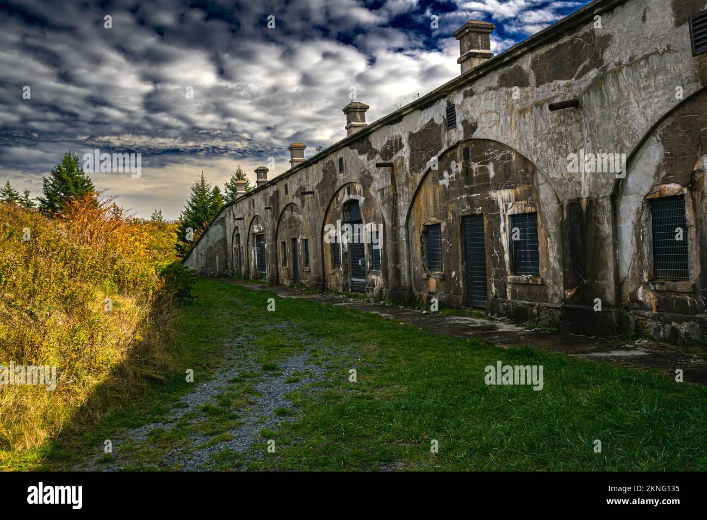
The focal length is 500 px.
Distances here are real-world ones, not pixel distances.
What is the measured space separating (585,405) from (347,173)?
43.4 feet

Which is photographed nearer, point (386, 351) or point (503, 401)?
point (503, 401)

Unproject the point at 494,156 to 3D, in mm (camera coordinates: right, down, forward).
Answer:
(2944, -2170, 10477)

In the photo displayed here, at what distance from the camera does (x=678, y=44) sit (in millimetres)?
6816

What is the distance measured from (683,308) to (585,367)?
2.13 meters

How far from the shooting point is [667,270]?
7.36 meters

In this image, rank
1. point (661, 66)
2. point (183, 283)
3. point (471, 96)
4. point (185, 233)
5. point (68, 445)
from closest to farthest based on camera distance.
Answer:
point (68, 445)
point (661, 66)
point (471, 96)
point (183, 283)
point (185, 233)

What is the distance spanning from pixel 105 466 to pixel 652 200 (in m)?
7.74

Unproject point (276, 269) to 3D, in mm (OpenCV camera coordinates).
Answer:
(-3924, 482, 25328)

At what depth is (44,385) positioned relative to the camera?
507 centimetres

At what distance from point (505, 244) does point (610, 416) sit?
615 centimetres

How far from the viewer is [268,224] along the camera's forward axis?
25.9 m

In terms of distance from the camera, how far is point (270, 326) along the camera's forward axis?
37.2 feet

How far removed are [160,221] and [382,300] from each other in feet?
144

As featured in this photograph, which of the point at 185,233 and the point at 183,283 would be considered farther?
the point at 185,233

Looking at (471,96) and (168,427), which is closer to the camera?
(168,427)

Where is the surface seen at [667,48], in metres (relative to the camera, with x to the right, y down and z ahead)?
(4.36, -2.95, 6.96)

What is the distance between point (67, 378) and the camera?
17.7 feet

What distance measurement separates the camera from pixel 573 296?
28.1 ft

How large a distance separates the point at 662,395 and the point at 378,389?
2.92m

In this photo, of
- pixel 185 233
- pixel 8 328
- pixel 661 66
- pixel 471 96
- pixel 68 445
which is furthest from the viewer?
pixel 185 233

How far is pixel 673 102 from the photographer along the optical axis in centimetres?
692

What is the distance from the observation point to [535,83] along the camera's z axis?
919cm
